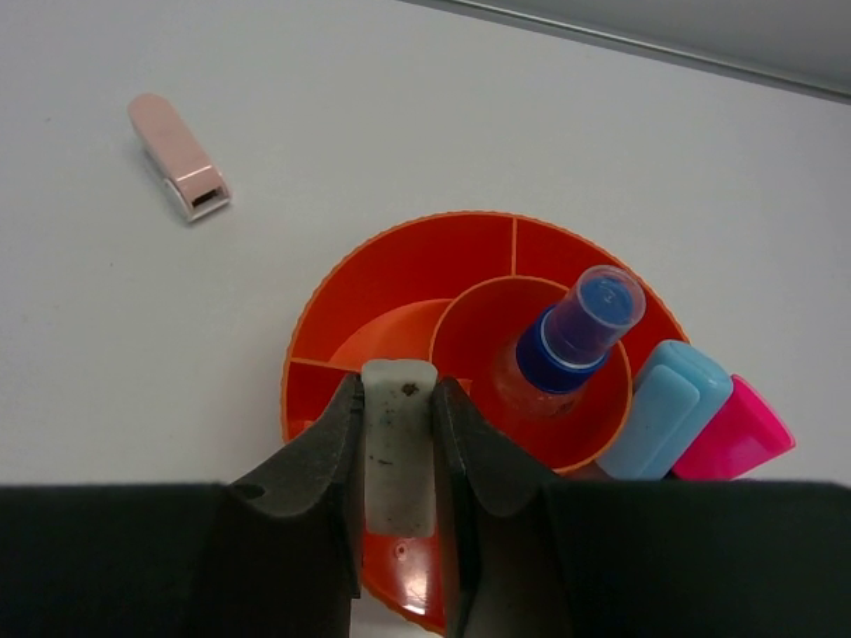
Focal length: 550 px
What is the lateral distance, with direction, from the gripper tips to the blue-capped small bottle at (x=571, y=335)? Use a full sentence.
The side-to-side move that centers the gripper on the blue-capped small bottle at (x=571, y=335) is 4.2 centimeters to the right.
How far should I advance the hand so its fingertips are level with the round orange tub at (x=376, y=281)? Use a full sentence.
Along where the gripper points, the separation between its tips and the round orange tub at (x=376, y=281) is 7.7 centimeters.
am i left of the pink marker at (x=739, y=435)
Yes.
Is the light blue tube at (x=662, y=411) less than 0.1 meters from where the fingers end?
Yes.
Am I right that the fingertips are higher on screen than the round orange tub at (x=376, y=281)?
No.
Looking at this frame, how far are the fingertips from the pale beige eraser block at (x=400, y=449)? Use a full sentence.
Distance from the claw tips to the pale beige eraser block at (x=400, y=449) is estimated at 1.5 centimeters.
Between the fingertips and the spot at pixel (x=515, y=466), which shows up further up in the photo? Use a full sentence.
In the photo, the fingertips appear further up.
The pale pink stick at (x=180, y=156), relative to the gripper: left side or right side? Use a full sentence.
From the hand's current position, the pale pink stick at (x=180, y=156) is to the left.
